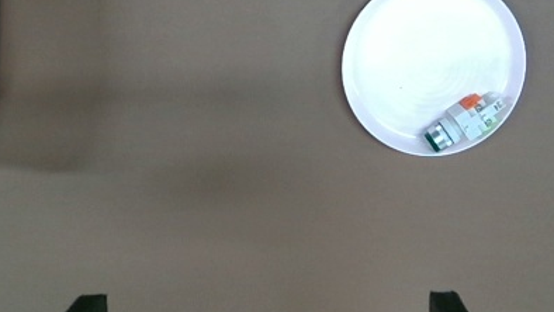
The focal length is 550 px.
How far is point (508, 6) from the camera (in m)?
0.56
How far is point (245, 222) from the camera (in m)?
0.61
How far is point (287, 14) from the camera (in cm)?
56.4
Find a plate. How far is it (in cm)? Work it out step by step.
Position in the image: (435, 40)
Endpoints: (342, 64), (525, 64)
Size in pixels = 525 - 342 = 183 px
Physical size ≈ 18.9 cm
Depth = focal length * physical size / size in pixels = 550 * 18.9 / 183 = 56.8 cm
